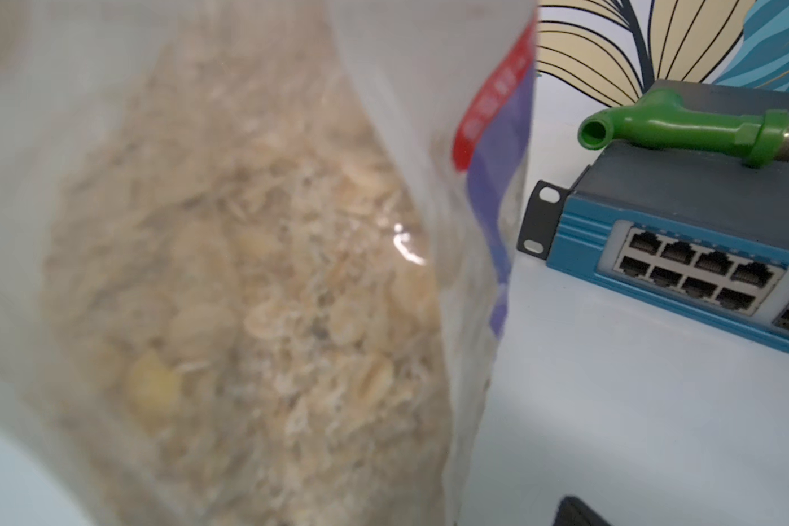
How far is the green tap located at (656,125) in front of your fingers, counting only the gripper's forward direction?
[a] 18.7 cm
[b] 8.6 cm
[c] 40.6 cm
[a] 18.7 cm
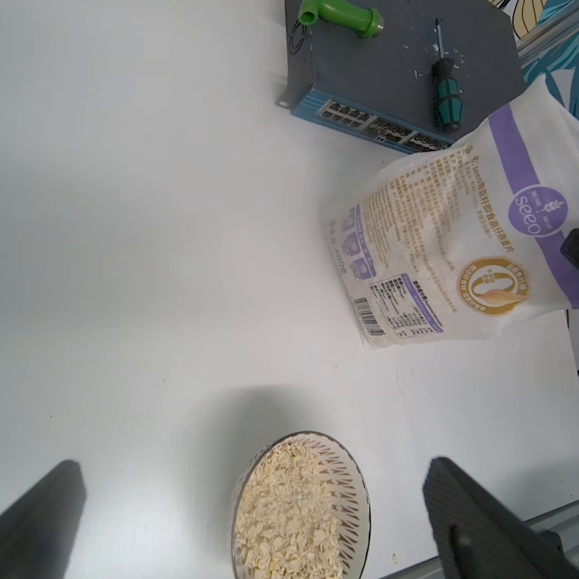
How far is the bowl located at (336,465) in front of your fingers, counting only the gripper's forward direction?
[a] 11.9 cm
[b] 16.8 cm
[a] 11.9 cm
